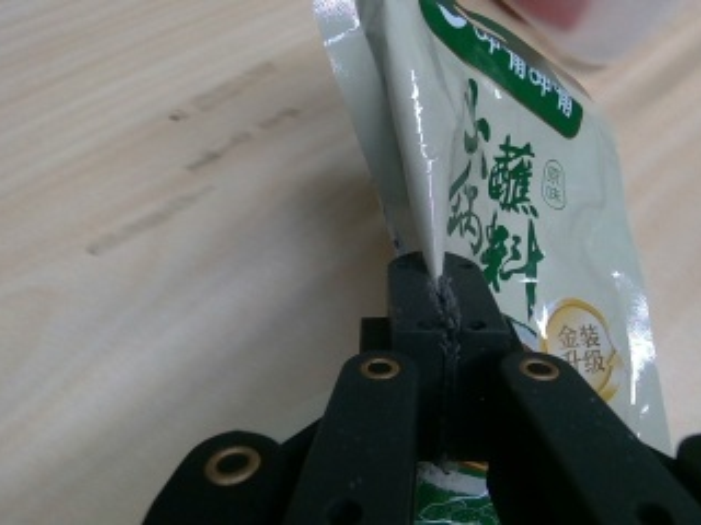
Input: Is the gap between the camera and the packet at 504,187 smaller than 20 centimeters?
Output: yes
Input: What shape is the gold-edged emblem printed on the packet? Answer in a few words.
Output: Round, like a circle
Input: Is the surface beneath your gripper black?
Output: No, the surface is a pale wood-grain colour.
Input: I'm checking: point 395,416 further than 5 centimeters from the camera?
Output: yes
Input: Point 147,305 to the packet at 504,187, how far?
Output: ~12.1 centimeters
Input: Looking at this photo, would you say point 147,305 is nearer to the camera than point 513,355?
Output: no
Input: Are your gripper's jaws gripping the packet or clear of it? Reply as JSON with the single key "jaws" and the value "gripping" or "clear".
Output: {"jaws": "gripping"}
